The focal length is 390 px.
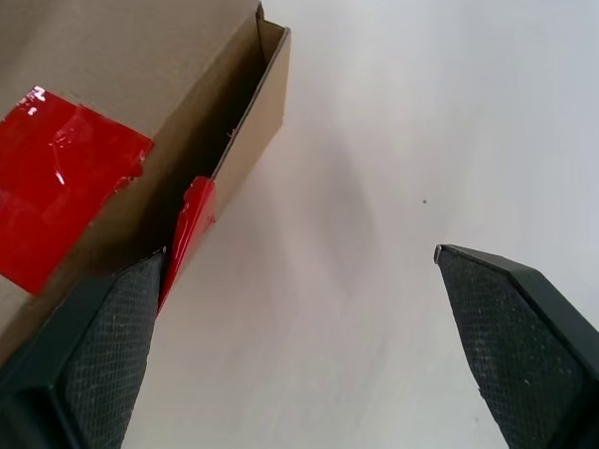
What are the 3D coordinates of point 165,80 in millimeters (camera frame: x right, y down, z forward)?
(-34, -37, 99)

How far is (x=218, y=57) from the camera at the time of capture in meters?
0.102

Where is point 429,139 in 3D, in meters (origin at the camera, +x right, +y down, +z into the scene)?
(0.053, -0.035, 0.161)

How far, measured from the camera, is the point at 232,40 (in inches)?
4.09

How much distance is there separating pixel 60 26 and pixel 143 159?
49 mm

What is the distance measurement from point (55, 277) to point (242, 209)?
0.260 ft

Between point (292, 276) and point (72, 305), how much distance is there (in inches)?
3.46

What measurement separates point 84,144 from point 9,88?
0.095ft

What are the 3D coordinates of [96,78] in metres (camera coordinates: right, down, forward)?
(-0.053, -0.038, 0.099)

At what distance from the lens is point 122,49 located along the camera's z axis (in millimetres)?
102

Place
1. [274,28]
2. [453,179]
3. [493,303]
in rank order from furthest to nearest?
[453,179] → [274,28] → [493,303]

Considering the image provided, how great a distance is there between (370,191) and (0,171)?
0.389 feet

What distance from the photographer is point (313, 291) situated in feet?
0.472

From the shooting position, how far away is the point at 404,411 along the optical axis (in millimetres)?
129

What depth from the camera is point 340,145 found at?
162 mm

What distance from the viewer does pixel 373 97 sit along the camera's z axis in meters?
0.168

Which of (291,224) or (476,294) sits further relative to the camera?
(291,224)

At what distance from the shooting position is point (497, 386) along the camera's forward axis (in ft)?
0.253

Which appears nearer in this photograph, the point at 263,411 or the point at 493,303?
the point at 493,303

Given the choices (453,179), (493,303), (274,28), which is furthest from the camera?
(453,179)

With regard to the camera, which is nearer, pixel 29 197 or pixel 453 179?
pixel 29 197

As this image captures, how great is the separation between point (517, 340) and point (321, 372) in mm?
79

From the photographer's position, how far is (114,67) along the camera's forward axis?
100mm
